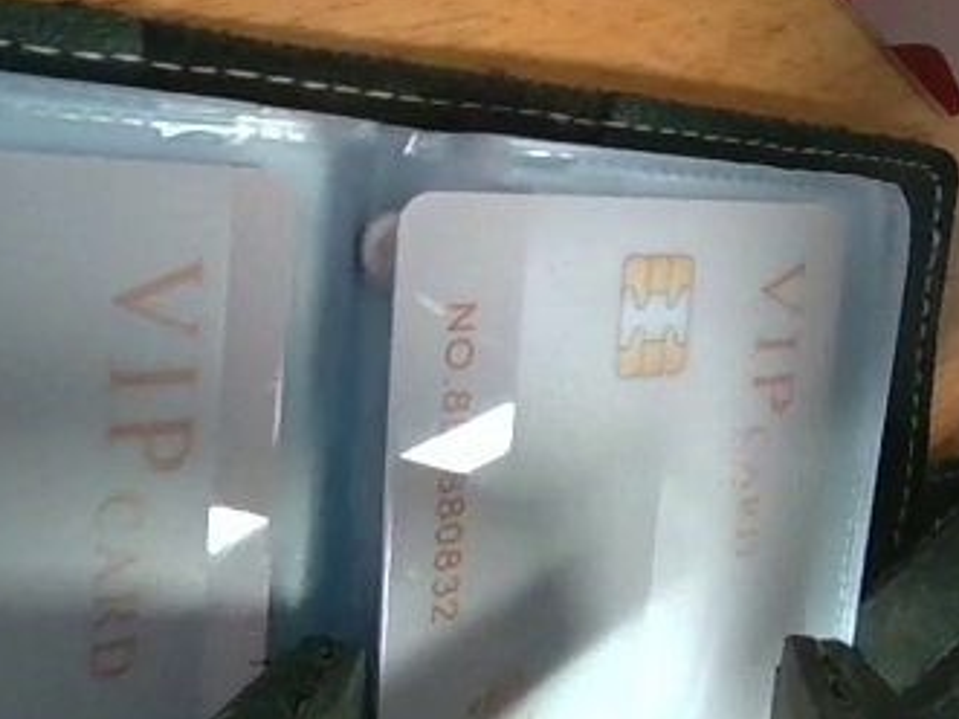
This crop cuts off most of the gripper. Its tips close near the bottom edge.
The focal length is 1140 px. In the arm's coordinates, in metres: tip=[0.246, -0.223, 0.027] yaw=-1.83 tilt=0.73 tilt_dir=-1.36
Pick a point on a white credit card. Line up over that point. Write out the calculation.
White credit card: pixel (615, 497)
Going straight down, the gripper lands at: (507, 660)
Error right in the picture ~ 0.012 m
Error up in the picture ~ 0.013 m
Picture right, in the arm's axes = (cos(yaw), sin(yaw)) = (cos(-1.83), sin(-1.83)) = (-0.256, -0.967)
Picture up, in the arm's axes = (-sin(yaw), cos(yaw)) = (0.967, -0.256)
Move = error right * picture right + error up * picture up = 0.012 * (-0.256, -0.967) + 0.013 * (0.967, -0.256) = (0.009, -0.015) m
Target = tip + move = (0.246, -0.223) + (0.009, -0.015) = (0.255, -0.238) m
Length of the move = sqrt(0.009**2 + (-0.015)**2) = 0.017 m
Lined up already (within 0.02 m)? 0.017 < 0.02, so yes
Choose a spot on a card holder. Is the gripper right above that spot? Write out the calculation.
Card holder: pixel (42, 305)
Going straight down, the gripper lands at: (507, 660)
Error right in the picture ~ -0.037 m
Error up in the picture ~ 0.036 m
Picture right, in the arm's axes = (cos(yaw), sin(yaw)) = (cos(-1.83), sin(-1.83)) = (-0.256, -0.967)
Picture up, in the arm's axes = (-sin(yaw), cos(yaw)) = (0.967, -0.256)
Move = error right * picture right + error up * picture up = -0.037 * (-0.256, -0.967) + 0.036 * (0.967, -0.256) = (0.044, 0.027) m
Target = tip + move = (0.246, -0.223) + (0.044, 0.027) = (0.290, -0.196) m
Length of the move = sqrt(0.044**2 + 0.027**2) = 0.052 m
Lined up (within 0.02 m)? 0.052 >= 0.02, so no
